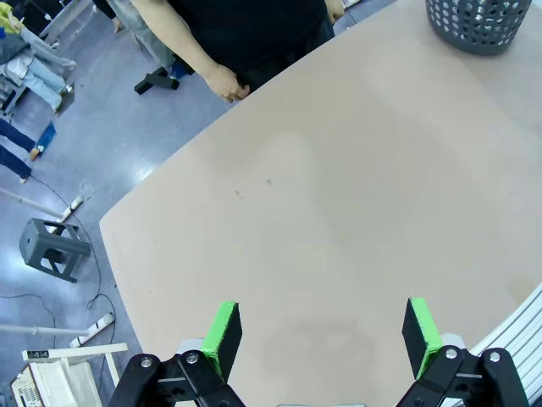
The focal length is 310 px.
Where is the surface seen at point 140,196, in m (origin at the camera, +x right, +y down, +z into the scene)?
(-0.272, -0.024, 0.602)

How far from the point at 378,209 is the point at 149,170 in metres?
1.673

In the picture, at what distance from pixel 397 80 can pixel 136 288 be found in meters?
0.624

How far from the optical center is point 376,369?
0.372 meters

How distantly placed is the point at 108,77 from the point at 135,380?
2.977 metres

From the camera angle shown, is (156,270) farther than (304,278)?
Yes

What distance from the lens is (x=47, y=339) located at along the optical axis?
1777mm

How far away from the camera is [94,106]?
7.554 ft

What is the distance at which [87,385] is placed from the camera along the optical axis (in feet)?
4.461

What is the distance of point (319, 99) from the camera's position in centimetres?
52.3

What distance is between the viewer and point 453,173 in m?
0.410

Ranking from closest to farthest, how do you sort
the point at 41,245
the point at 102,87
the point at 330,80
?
the point at 330,80 → the point at 41,245 → the point at 102,87

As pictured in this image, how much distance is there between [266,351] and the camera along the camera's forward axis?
0.432 metres

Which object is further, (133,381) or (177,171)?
(177,171)

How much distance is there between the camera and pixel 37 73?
2.177 m

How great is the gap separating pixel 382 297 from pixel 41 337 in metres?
2.609

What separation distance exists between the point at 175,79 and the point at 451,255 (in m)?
2.093

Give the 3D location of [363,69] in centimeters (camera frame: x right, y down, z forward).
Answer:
(17.4, -25.7, 51.1)

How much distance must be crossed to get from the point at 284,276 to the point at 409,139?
29.5 centimetres

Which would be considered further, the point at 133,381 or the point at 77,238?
the point at 77,238

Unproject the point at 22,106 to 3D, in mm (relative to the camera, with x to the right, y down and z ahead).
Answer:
(-3582, -1462, 3197)

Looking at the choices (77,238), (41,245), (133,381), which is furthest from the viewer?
(77,238)

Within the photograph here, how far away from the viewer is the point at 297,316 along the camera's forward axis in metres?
0.432
